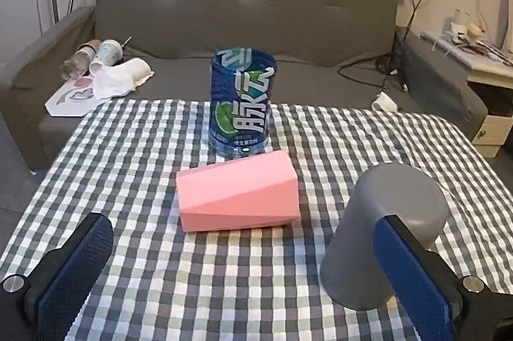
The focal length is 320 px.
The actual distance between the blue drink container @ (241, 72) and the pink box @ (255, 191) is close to 113 millimetres.
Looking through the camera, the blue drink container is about 296 millimetres away.
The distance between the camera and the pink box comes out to 246 millimetres.
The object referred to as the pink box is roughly 95 millimetres long.
